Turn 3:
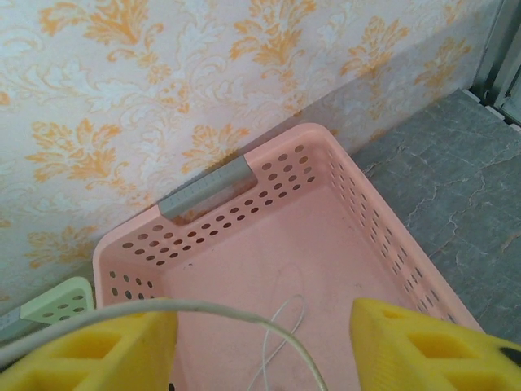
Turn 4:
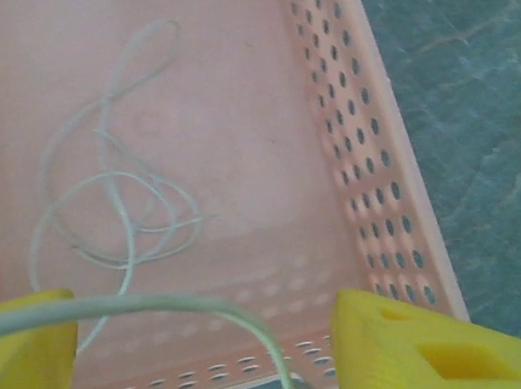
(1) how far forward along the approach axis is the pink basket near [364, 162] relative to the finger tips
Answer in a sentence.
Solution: Counting only the direction the gripper points, the pink basket near [364, 162] is ahead of the jaw tips by 13.2 cm.
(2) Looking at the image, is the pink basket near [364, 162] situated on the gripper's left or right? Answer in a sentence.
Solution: The side of the gripper that the pink basket near [364, 162] is on is the right.
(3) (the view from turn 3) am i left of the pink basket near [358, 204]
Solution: yes
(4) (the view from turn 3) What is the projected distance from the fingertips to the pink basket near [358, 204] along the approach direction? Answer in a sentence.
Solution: In the gripper's forward direction, the gap from the tips to the pink basket near [358, 204] measures 14.3 cm.
